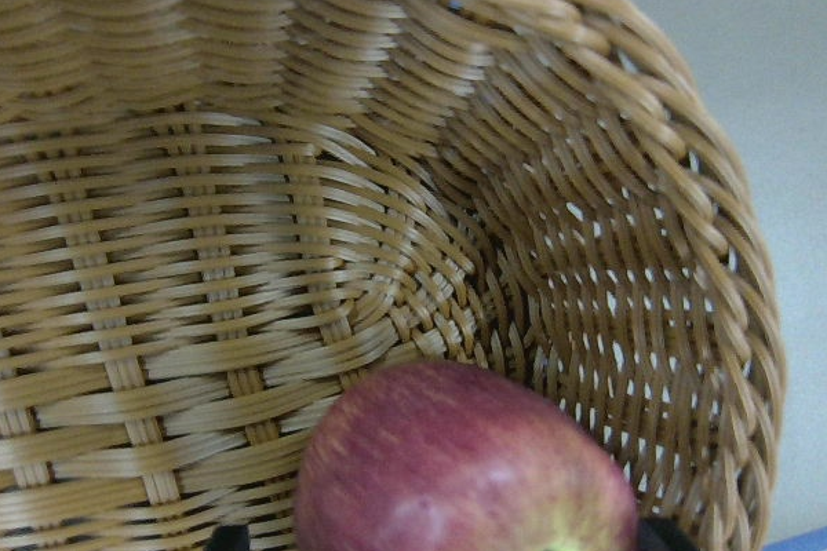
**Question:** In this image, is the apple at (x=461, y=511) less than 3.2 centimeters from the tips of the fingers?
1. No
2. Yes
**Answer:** 2

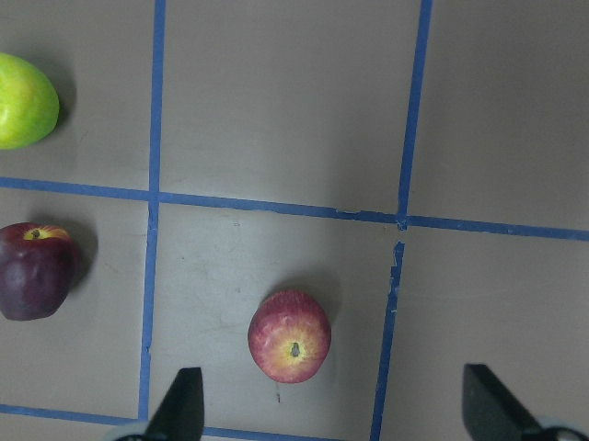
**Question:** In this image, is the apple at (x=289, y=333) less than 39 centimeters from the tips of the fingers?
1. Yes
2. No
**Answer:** 1

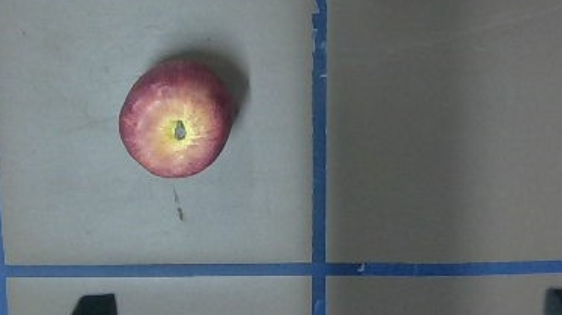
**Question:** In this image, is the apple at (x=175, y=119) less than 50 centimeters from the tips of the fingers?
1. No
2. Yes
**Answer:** 2

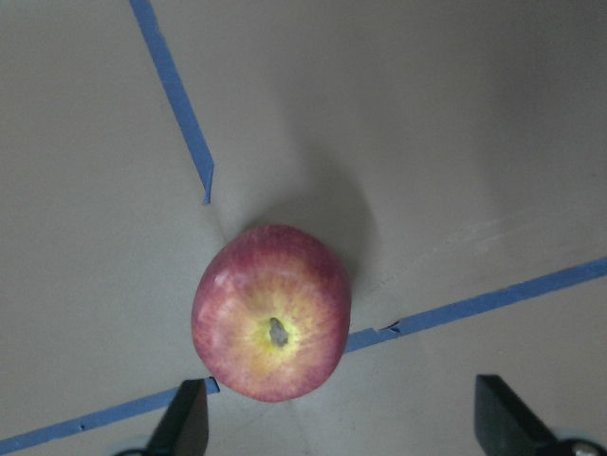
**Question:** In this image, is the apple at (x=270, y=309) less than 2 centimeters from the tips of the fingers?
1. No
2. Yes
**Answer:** 1

